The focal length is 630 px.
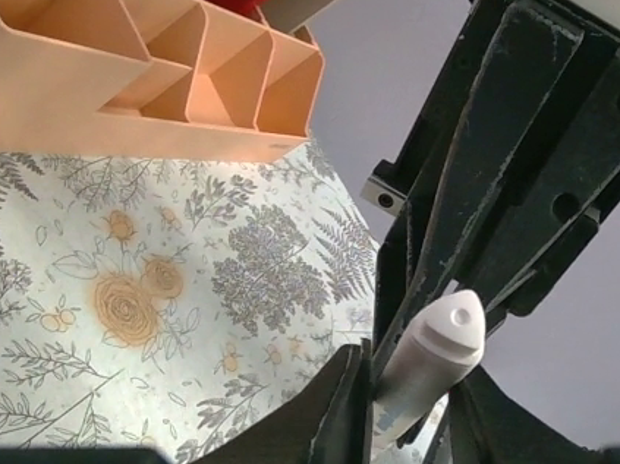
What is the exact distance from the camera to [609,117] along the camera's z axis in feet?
0.54

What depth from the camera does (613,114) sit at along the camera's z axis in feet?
0.54

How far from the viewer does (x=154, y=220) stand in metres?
0.43

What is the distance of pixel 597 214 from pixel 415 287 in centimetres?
7.3

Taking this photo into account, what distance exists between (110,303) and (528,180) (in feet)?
0.84

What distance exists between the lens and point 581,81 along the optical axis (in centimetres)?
17.0

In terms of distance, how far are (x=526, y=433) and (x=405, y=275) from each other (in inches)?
5.26

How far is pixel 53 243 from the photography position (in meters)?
0.35

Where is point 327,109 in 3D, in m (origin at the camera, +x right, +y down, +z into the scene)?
(0.024, -0.145, 0.766)

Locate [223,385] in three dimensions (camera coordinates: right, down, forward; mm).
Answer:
(-51, 95, 395)

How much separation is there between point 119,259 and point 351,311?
0.24 metres

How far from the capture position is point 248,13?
1.605 ft

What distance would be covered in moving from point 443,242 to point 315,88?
1.353ft

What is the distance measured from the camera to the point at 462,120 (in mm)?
175

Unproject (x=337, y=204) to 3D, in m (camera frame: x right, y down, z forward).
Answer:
(0.031, -0.028, 0.662)

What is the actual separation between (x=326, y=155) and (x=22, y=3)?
392 millimetres

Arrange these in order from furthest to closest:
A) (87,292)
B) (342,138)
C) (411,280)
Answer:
(342,138) → (87,292) → (411,280)

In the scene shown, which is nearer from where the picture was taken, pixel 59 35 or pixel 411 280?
pixel 411 280

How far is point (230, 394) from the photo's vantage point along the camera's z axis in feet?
1.30

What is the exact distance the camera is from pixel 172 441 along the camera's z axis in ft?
1.13

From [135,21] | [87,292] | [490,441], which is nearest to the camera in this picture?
[490,441]

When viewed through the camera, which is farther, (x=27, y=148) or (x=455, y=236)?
(x=27, y=148)
